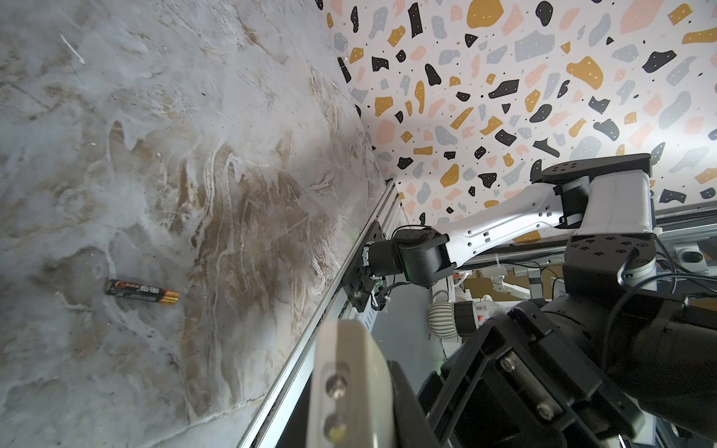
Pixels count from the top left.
Query: depth of the spot at x=417, y=405
Report lengths in m.
Result: 0.071
Query: distance camera the spot at x=193, y=49
Report lengths in m.
Result: 0.262
Query: For this image, is the spot at x=276, y=170 less than 0.8m away from the camera? (Y/N)
Result: Y
Query: Is the separation between the spot at x=174, y=98 and the camera under 0.11m? (Y/N)
Result: N
Query: I need to know if the spot at x=245, y=271 is closer than 0.5m to the camera. (Y/N)
Result: Y
Query: What's the depth of the spot at x=643, y=24 in this frame? Report lengths in m.
Result: 0.462
Query: What depth would a depth sensor at the camera report for the spot at x=250, y=428? Report lengths in m.
Result: 0.238
Query: Please compute the straight-line distance between the spot at x=174, y=98 and the spot at x=250, y=428. Report lengths in m.
Result: 0.299
